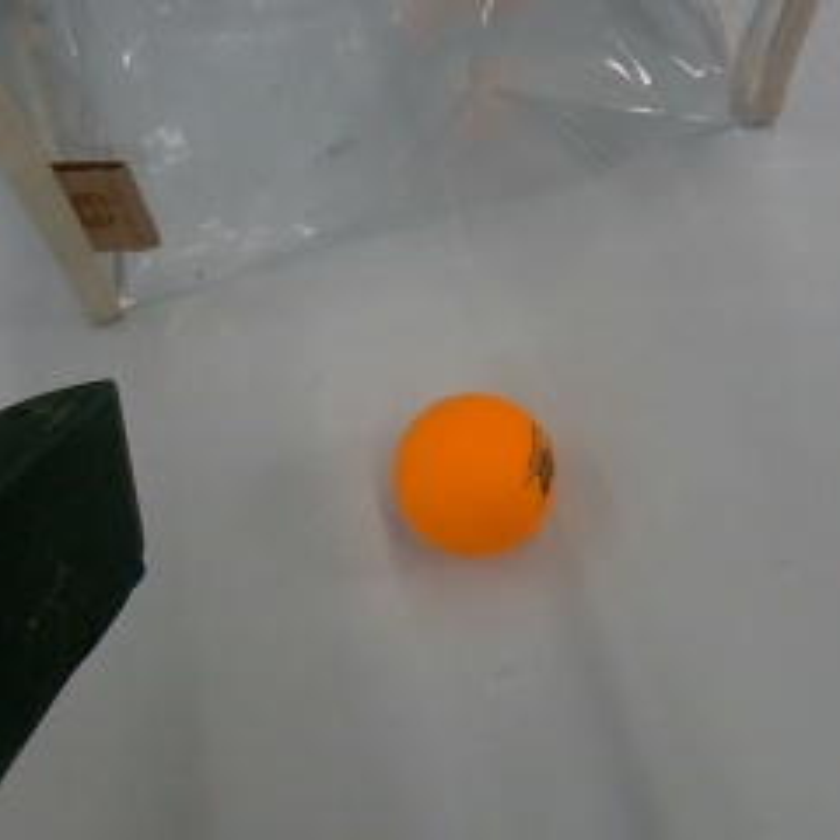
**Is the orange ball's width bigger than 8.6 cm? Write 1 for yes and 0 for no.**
0

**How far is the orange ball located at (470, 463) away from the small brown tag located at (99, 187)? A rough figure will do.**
My estimate is 11 cm.

